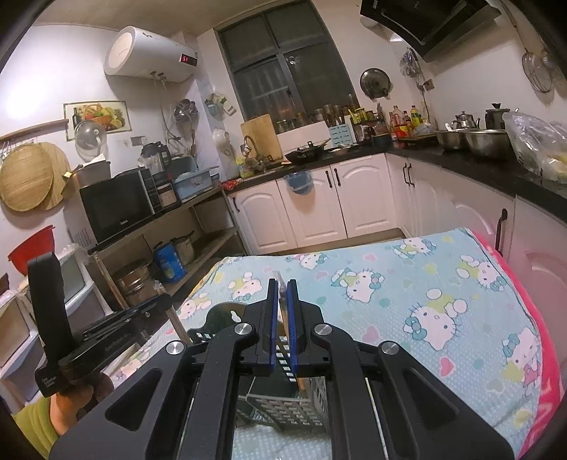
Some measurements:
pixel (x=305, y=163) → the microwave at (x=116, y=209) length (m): 1.24
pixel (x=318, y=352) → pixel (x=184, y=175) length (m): 1.55
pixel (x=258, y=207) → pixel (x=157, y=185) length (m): 0.81
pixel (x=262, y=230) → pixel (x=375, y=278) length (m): 1.40
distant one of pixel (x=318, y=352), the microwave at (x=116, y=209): microwave at (x=116, y=209)
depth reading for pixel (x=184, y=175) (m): 1.38
